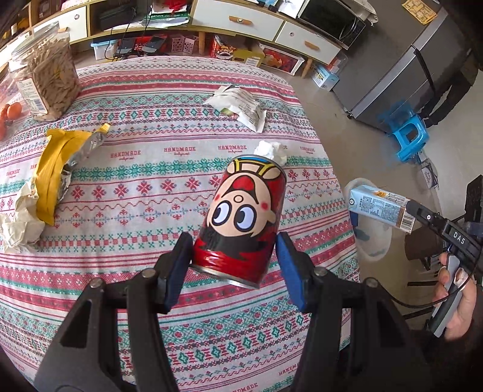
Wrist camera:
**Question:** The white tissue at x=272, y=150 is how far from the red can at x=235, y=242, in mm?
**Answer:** 145

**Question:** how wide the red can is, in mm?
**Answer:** 45

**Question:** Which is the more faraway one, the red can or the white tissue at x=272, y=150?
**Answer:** white tissue

